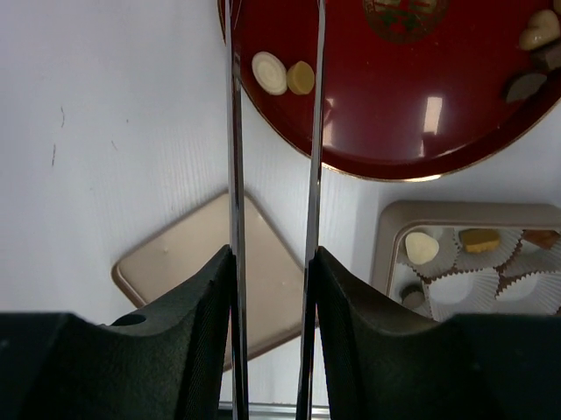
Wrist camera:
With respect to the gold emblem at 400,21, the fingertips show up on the left side of the frame.
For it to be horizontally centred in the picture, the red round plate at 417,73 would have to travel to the left.
